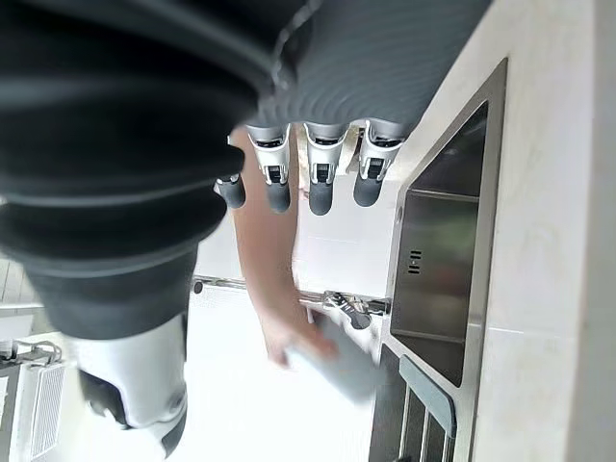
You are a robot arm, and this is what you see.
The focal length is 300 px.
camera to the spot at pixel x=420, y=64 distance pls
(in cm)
Approximately 6.7 cm.
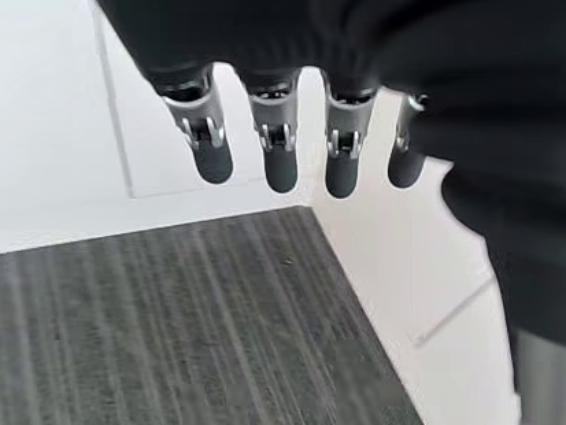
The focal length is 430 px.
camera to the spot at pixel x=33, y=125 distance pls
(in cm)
Approximately 64.9 cm.
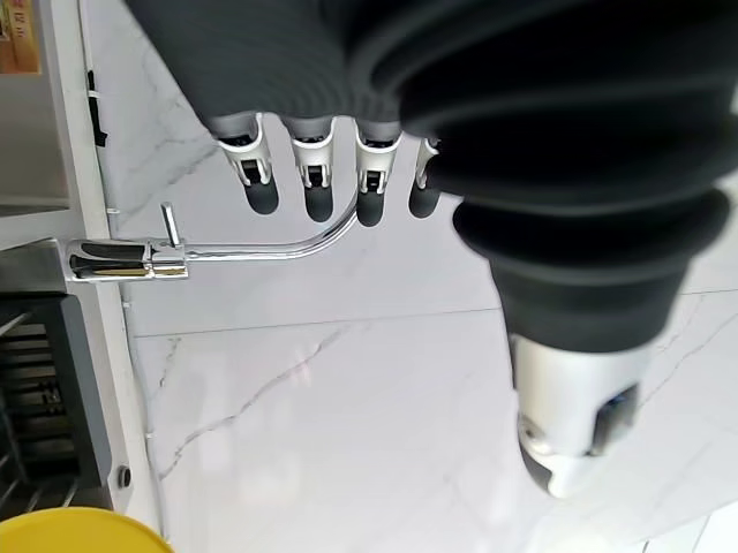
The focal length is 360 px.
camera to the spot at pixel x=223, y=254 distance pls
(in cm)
Approximately 42.1 cm.
